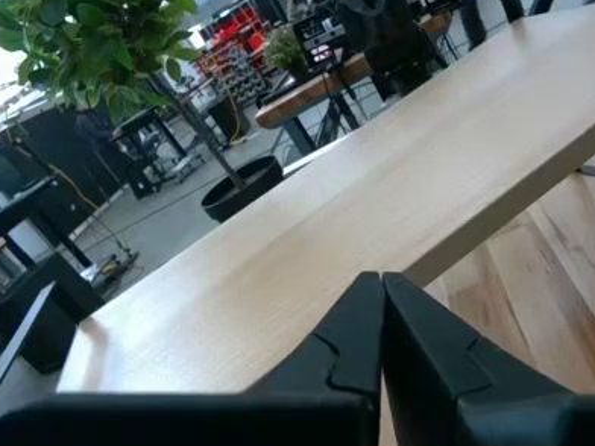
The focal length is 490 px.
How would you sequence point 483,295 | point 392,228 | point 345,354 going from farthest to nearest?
point 483,295
point 392,228
point 345,354

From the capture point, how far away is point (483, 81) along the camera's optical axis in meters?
0.31

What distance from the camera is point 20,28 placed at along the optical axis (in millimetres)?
505

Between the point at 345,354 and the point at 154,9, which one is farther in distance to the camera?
the point at 154,9

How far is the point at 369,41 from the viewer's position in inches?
26.02

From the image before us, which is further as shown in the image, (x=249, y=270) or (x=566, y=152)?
(x=249, y=270)

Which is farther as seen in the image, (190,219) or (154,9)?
(190,219)

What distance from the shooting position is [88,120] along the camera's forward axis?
17.012 feet

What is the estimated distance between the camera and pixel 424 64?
0.69 meters

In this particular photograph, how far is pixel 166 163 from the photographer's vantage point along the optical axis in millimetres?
6118

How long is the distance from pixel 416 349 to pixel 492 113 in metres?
0.22

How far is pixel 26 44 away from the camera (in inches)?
20.39

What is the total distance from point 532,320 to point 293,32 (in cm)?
191.1

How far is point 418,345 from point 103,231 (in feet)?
19.16

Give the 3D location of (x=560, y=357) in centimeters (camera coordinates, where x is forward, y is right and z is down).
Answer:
(28.9, 16.2, 8.3)

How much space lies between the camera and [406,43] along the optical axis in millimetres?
675

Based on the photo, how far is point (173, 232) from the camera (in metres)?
4.53

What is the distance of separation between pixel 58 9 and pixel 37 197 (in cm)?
422.2

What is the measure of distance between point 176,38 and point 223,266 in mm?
384

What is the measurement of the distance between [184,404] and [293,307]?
6.95 inches

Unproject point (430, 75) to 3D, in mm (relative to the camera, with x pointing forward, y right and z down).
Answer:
(705, 196, -218)

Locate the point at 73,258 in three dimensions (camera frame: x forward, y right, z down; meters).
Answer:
(4.864, -2.105, 0.335)

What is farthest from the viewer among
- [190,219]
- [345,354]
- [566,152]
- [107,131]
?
[107,131]
